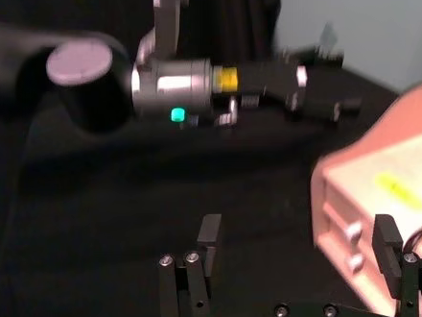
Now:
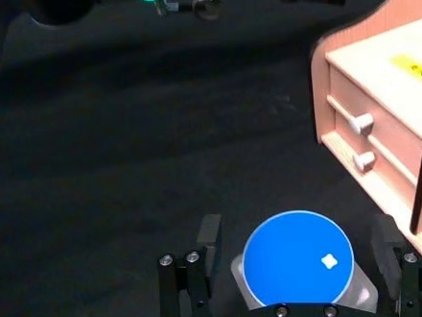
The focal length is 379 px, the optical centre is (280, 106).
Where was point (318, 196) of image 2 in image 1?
[315, 295]
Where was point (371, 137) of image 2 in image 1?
[360, 244]
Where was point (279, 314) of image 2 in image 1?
on the gripper
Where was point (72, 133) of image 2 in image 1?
[91, 228]
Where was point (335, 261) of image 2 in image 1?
out of view
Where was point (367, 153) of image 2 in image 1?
[357, 257]
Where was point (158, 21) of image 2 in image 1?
[169, 124]
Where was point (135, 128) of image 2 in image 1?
[150, 225]
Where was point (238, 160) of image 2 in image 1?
[244, 260]
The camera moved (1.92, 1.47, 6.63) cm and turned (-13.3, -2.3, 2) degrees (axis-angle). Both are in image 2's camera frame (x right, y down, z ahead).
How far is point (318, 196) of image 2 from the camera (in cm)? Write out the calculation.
Same point in image 1: (315, 295)
Lens distortion: small
Corrected for the turn = (315, 295) rotated by (13.3, 2.3, -2) degrees = (332, 194)
Shift in x = 332 - 318 = 14 px
Pixels from centre = 332 - 280 = 52 px
Depth = (focal length · move right - pixels from centre · move ahead) / shift = (379 · 1.92 - 52 · 6.63) / 14 = (727.68 - 344.76) / 14 = 382.92 / 14 = 27.4 cm
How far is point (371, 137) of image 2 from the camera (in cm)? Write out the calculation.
Same point in image 1: (360, 244)
Lens distortion: small
Corrected for the turn = (360, 244) rotated by (13.3, 2.3, -2) degrees = (374, 148)
Shift in y = 148 - 137 = 11 px
Pixels from centre = 148 - 106 = 42 px
Depth = (focal length · move down - pixels from centre · move ahead) / shift = (379 · 1.47 - 42 · 6.63) / 11 = (557.13 - 278.46) / 11 = 278.67 / 11 = 25.3 cm
